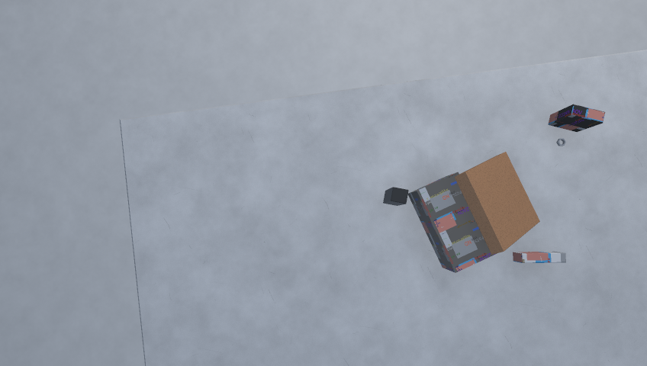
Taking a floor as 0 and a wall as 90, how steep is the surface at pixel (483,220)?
Approx. 49°
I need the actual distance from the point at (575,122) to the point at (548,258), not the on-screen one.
Approx. 17.9 centimeters
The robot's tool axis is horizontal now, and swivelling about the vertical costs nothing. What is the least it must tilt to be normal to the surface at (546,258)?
Approx. 90°
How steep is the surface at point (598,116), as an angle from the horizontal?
Approx. 0°
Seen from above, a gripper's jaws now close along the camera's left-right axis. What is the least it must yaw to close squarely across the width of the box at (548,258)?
Approx. 88°
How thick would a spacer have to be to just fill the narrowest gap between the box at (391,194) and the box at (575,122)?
Approx. 22.6 centimeters
